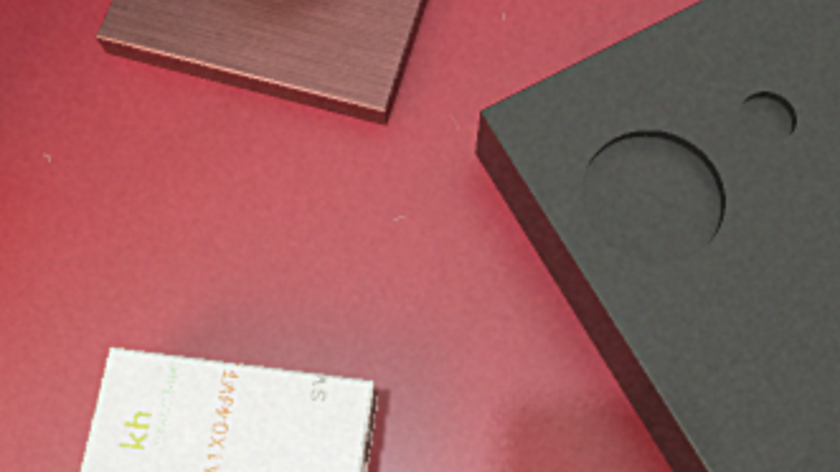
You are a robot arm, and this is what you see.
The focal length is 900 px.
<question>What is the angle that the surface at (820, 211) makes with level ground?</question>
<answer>about 0°</answer>
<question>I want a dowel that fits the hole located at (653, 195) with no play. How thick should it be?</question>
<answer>about 3.6 cm</answer>
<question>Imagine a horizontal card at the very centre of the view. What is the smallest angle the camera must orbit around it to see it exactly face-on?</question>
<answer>about 19°</answer>
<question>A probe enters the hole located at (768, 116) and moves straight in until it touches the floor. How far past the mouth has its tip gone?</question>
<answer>about 0.3 cm</answer>
